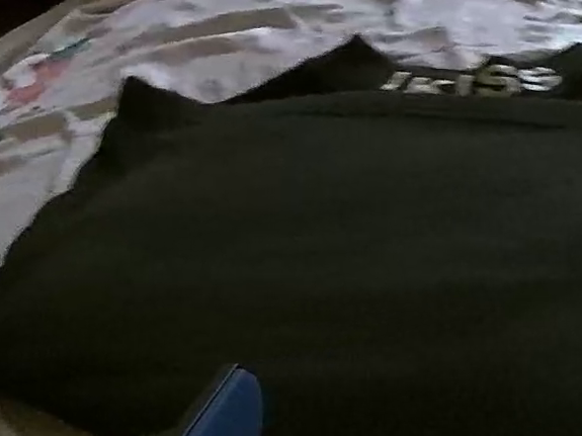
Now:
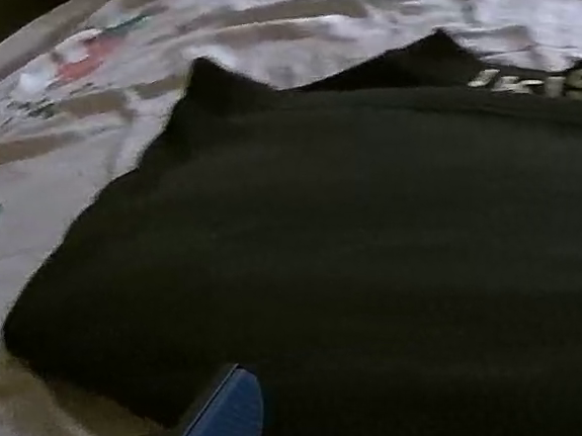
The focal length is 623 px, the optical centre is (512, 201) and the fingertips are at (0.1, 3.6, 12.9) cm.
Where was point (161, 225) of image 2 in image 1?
[94, 243]
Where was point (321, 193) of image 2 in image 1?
[235, 202]
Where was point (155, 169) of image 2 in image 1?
[89, 188]
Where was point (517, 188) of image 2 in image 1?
[421, 187]
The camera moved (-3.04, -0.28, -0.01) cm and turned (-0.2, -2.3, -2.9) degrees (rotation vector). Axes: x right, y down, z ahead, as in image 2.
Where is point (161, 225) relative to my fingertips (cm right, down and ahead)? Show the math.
Same point in image 1: (94, 243)
Lens distortion: too large to triangulate
Depth ≈ 25.1 cm
Right of the camera ≈ -16.0 cm
Down from the camera ≈ 1.1 cm
Offset = (right, down, depth) - fingertips = (-16.0, 1.1, 25.1) - (0.1, 3.6, 12.9) = (-16.1, -2.5, 12.2) cm
Would the fingertips close on that exact spot? no
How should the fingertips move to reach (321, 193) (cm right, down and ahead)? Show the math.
Same point in image 1: (235, 202)
Lens distortion: too large to triangulate
Depth ≈ 26.9 cm
Right of the camera ≈ -8.5 cm
Down from the camera ≈ -0.3 cm
Offset = (right, down, depth) - fingertips = (-8.5, -0.3, 26.9) - (0.1, 3.6, 12.9) = (-8.6, -3.9, 14.0) cm
Would the fingertips close on that exact spot? no
